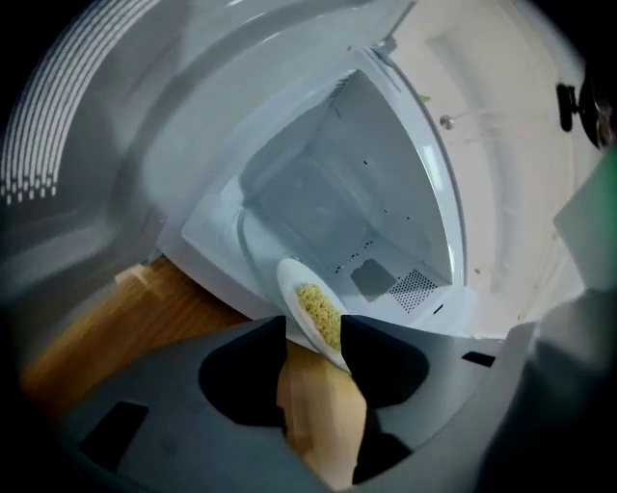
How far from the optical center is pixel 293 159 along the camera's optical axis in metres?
0.290

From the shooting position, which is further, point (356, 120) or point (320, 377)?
point (320, 377)

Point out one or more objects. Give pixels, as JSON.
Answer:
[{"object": "plate", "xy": [290, 275]}]

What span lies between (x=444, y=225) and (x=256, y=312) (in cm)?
20.4

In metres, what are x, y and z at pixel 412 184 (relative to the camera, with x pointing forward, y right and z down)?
(0.127, 0.104, -0.064)

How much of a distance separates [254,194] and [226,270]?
23.0 centimetres

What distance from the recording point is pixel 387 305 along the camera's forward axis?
0.743 ft

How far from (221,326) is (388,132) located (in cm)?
22.8

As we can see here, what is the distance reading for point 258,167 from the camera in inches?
8.54

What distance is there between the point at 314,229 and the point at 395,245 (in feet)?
0.653

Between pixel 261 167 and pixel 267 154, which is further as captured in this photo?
pixel 261 167

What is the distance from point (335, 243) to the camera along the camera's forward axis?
0.397 meters

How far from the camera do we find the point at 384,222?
0.303 meters

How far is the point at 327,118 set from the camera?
145 millimetres

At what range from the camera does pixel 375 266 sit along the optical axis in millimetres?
310

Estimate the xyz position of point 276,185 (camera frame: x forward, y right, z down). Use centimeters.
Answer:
(31.5, -8.1, -13.9)

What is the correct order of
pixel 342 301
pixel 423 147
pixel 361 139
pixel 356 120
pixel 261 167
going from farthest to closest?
pixel 342 301
pixel 261 167
pixel 361 139
pixel 356 120
pixel 423 147

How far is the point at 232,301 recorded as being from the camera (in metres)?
0.113
